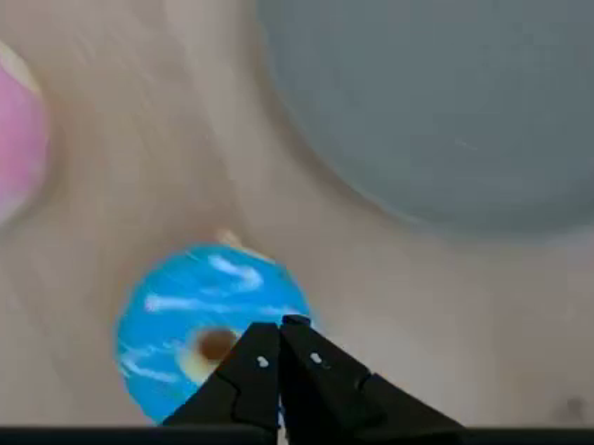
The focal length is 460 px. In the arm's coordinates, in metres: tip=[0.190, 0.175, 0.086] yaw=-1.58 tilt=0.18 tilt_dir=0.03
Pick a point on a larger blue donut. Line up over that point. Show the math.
Larger blue donut: pixel (216, 288)
Where the gripper would land: (262, 268)
Offset right in the picture: about -0.018 m
Offset up in the picture: about -0.007 m
Picture right, in the arm's axes = (cos(yaw), sin(yaw)) = (cos(-1.58), sin(-1.58)) = (-0.009, -1.000)
Picture up, in the arm's axes = (-sin(yaw), cos(yaw)) = (1.000, -0.009)
Move = offset right * picture right + offset up * picture up = -0.018 * (-0.009, -1.000) + (-0.007) * (1.000, -0.009) = (-0.007, 0.018) m
Goal = tip + move = (0.190, 0.175) + (-0.007, 0.018) = (0.183, 0.193) m
Length of the move = sqrt((-0.007)^2 + 0.018^2) = 0.019 m
Lined up to begin with (within 0.02 m)? 0.019 < 0.02, so yes
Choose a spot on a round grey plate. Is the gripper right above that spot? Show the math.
Round grey plate: pixel (485, 107)
Where the gripper would land: (262, 268)
Offset right in the picture: about 0.088 m
Offset up in the picture: about 0.063 m
Picture right, in the arm's axes = (cos(yaw), sin(yaw)) = (cos(-1.58), sin(-1.58)) = (-0.009, -1.000)
Picture up, in the arm's axes = (-sin(yaw), cos(yaw)) = (1.000, -0.009)
Move = offset right * picture right + offset up * picture up = 0.088 * (-0.009, -1.000) + 0.063 * (1.000, -0.009) = (0.062, -0.089) m
Goal = tip + move = (0.190, 0.175) + (0.062, -0.089) = (0.252, 0.086) m
Length of the move = sqrt(0.062^2 + (-0.089)^2) = 0.108 m
Lined up (within 0.02 m)? 0.108 >= 0.02, so no
